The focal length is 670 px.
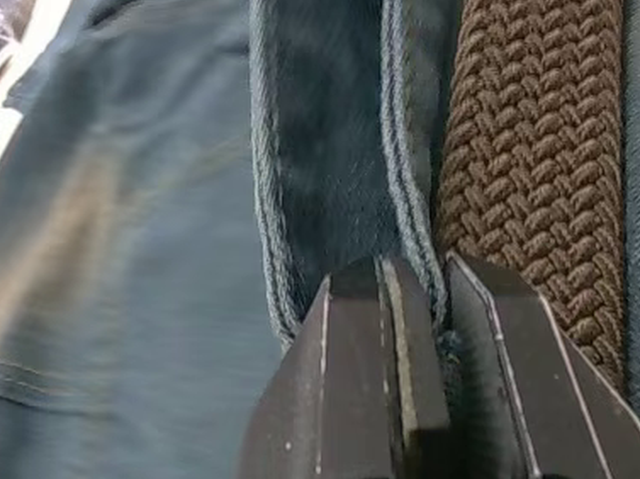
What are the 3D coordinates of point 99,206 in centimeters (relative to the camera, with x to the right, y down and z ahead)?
(-8.9, -1.3, 28.0)

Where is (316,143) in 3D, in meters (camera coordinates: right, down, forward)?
(-0.001, -0.017, 0.122)

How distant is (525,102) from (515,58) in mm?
10

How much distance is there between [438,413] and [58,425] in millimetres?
206

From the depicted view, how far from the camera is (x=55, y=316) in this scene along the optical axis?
26.3cm

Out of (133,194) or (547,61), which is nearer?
(547,61)

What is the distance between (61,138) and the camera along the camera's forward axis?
0.305 m

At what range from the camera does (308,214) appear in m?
0.114

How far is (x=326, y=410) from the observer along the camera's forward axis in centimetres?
6.0

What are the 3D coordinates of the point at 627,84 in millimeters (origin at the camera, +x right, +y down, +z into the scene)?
(63, -32, 134)

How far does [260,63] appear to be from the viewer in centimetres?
12.5

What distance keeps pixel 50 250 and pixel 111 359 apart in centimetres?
7.4

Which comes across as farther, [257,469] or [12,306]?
[12,306]

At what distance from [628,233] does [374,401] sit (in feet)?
0.252

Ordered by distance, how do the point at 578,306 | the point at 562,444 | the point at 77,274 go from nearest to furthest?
1. the point at 562,444
2. the point at 578,306
3. the point at 77,274

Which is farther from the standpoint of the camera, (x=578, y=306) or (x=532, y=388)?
(x=578, y=306)

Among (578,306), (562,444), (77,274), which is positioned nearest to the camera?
(562,444)

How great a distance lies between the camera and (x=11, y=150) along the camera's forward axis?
12.51 inches

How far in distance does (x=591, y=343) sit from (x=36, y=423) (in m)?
0.208

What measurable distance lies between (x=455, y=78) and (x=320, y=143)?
0.027 metres

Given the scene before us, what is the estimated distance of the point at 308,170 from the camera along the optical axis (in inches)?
4.65

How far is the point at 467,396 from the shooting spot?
71 millimetres

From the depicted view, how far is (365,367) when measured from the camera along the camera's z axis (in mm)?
64
